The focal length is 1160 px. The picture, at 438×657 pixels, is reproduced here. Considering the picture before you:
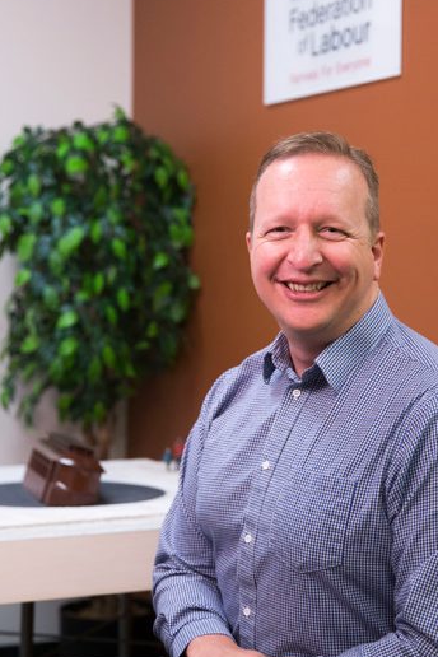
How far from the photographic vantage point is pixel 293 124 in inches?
124

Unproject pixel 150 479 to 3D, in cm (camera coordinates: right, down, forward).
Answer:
(-17, 37, 282)

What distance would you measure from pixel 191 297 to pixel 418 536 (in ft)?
7.55

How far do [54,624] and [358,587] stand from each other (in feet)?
8.42

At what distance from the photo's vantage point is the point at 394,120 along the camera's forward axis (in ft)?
9.08

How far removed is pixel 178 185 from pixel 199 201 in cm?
8

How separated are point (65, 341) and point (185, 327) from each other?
1.49 ft

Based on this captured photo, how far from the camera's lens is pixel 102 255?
3483 millimetres

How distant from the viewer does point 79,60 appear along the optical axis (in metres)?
3.97

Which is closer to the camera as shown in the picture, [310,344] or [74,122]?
[310,344]

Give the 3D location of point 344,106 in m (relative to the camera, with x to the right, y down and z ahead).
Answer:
(0.32, -0.57, 2.95)

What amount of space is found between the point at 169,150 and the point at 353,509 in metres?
2.29

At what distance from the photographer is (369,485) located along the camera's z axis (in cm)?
155

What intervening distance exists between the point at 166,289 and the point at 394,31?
115cm

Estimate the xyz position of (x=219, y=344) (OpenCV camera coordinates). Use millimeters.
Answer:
(2, 49, 3537)

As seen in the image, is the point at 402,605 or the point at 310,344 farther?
the point at 310,344

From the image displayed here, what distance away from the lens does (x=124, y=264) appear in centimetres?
348

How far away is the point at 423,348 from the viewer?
1664 millimetres

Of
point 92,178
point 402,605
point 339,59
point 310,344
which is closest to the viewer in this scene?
point 402,605

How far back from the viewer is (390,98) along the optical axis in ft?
9.13

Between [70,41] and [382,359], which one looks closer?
[382,359]

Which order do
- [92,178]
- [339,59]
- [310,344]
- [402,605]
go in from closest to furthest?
[402,605]
[310,344]
[339,59]
[92,178]

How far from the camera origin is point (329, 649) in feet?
5.20
